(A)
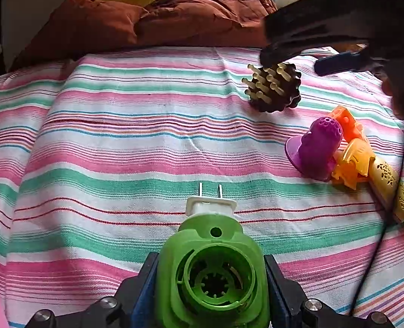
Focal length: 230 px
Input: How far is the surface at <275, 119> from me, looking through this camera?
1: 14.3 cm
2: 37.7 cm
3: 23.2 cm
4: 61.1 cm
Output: 3
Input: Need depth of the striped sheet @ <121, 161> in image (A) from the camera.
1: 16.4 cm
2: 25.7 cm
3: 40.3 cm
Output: 1
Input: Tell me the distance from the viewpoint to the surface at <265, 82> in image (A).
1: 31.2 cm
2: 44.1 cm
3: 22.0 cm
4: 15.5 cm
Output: 3
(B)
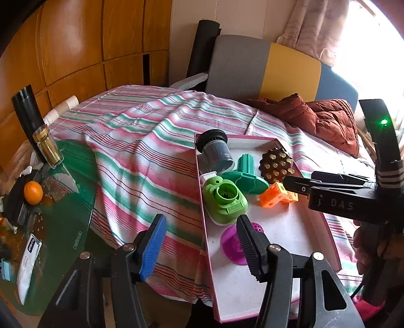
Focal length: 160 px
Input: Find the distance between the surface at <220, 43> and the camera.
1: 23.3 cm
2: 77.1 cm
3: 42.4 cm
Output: 2
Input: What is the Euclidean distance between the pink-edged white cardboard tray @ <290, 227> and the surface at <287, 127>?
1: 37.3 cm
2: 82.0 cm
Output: 1
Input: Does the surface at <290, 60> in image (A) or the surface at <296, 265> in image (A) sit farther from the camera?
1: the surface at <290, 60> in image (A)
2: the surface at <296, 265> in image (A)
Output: 1
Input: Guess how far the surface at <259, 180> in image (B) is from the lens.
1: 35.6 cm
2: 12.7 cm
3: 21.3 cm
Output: 3
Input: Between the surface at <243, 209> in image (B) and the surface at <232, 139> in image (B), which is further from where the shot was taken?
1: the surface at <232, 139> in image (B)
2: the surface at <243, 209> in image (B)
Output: 1
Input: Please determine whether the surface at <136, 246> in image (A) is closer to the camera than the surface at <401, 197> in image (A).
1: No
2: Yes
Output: 2
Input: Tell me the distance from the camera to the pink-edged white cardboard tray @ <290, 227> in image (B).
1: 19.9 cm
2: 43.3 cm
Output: 1
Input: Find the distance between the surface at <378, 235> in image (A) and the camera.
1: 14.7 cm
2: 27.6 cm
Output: 1
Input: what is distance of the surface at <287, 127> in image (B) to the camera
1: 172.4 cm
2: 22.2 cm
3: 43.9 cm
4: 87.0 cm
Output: 3
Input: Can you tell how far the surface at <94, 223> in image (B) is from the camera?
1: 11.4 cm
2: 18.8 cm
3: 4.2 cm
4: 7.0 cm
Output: 2
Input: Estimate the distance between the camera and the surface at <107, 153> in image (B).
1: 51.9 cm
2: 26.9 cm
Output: 2
